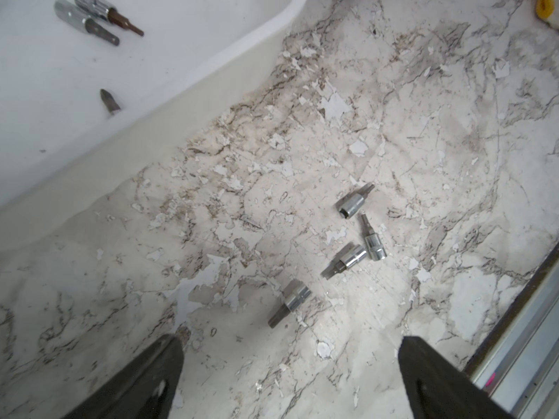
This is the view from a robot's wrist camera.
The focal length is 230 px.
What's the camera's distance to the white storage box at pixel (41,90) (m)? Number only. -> 0.147
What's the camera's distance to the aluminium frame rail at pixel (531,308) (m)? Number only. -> 0.191
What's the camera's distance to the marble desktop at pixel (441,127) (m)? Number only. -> 0.203
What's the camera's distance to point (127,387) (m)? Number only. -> 0.068
